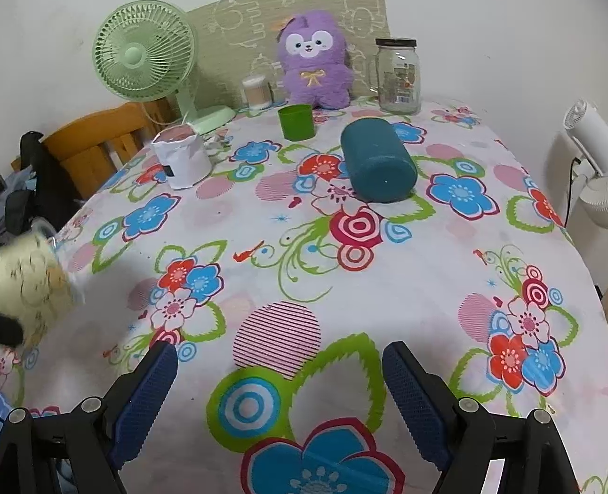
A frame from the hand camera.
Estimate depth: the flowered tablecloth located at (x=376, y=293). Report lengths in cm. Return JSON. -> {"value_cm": 20}
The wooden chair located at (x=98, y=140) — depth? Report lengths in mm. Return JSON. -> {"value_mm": 695}
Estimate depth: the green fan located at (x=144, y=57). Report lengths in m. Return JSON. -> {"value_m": 0.37}
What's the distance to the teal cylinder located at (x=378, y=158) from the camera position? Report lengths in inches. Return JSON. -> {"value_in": 10}
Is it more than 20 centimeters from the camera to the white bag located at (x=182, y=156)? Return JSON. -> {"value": true}
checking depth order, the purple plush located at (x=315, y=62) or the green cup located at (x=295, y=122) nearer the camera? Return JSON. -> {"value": "green cup"}
